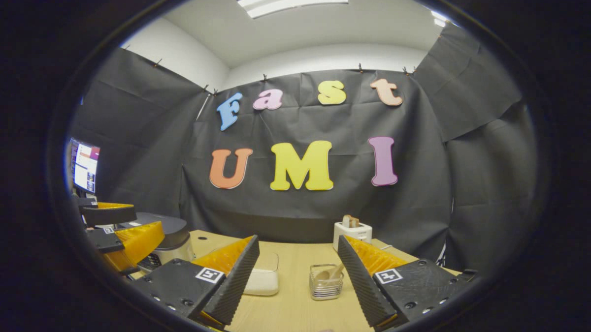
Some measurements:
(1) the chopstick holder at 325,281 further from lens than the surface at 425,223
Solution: No.
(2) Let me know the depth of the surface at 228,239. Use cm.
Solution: About 83.0 cm.
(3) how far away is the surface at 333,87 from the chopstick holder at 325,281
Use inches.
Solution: About 49.9 in.
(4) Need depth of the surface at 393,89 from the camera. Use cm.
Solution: About 91.6 cm.
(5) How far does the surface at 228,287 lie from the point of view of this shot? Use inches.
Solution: About 2.2 in.
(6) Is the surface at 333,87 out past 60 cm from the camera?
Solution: Yes.
